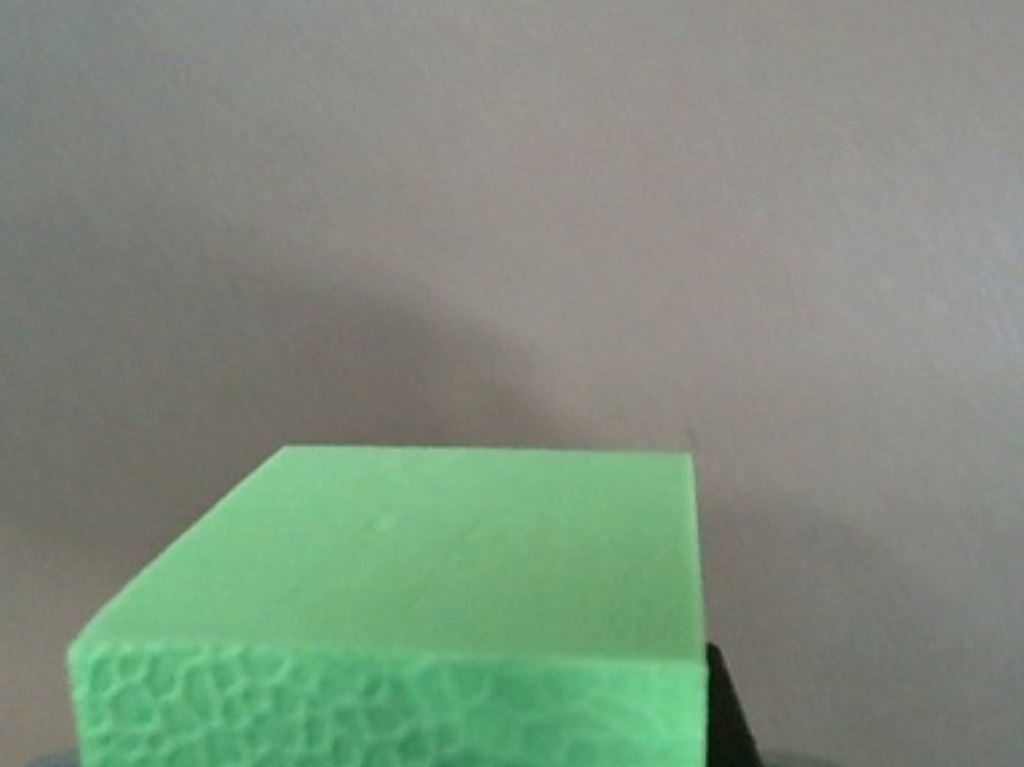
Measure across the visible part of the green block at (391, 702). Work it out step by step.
True span: about 6.1 cm
Endpoints: (76, 702), (704, 702)
Span in the image = 704 - 76 = 628 px
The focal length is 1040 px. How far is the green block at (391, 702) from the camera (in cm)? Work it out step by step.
Distance = focal length * true span / span in the image = 1040 * 6.1 / 628 = 10.1 cm
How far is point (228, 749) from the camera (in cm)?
9.9
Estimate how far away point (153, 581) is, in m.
0.111
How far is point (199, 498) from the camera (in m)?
0.221
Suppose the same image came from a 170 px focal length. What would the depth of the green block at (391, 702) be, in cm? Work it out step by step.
Distance = focal length * true span / span in the image = 170 * 6.1 / 628 = 1.7 cm
